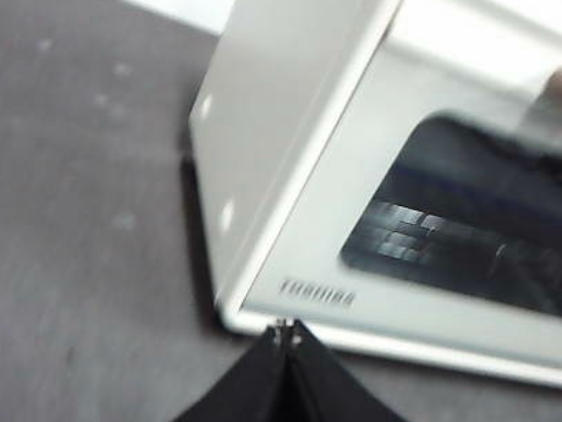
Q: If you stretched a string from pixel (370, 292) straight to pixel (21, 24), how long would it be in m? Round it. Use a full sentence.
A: As the crow flies, pixel (370, 292) to pixel (21, 24) is 0.40 m.
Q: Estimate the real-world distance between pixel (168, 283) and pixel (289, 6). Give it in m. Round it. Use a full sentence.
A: As the crow flies, pixel (168, 283) to pixel (289, 6) is 0.16 m.
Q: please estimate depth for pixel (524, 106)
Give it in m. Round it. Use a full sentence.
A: Pixel (524, 106) lies at roughly 0.26 m from the camera.
